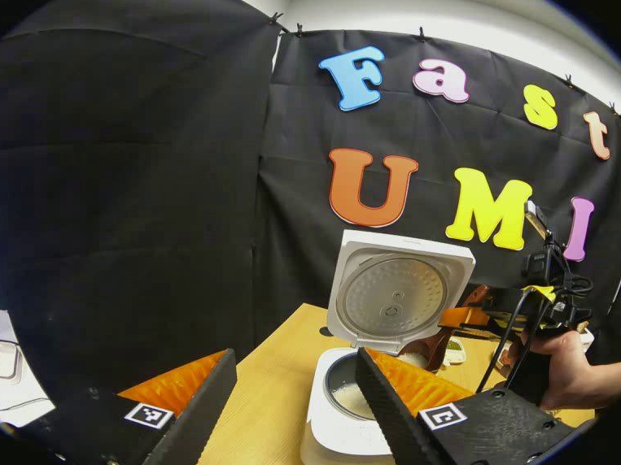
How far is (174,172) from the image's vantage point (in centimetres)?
64.2

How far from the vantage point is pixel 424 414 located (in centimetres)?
6.3

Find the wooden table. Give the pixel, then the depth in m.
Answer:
(267, 424), 0.324 m

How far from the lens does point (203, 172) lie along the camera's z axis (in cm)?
72.6

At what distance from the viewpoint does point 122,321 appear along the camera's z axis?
0.546 m

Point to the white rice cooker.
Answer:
[344,432]

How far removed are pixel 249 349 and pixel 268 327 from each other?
0.503ft

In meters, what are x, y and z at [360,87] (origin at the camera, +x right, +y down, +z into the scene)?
(0.191, -0.633, 0.840)

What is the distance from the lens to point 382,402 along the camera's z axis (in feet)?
0.301

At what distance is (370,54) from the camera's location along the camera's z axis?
794mm

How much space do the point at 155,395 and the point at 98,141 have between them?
0.651 metres

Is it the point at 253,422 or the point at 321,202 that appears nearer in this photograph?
the point at 253,422

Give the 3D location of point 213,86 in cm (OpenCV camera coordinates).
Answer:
(-30.6, -53.4, 66.7)

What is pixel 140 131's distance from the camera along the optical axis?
20.41 inches

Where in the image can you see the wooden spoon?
[434,345]

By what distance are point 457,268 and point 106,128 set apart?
0.806 meters

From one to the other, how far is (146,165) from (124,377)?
28.68 inches

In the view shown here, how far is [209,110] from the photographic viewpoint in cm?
68.5

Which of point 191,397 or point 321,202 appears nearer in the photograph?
point 191,397

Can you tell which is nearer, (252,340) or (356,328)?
(356,328)
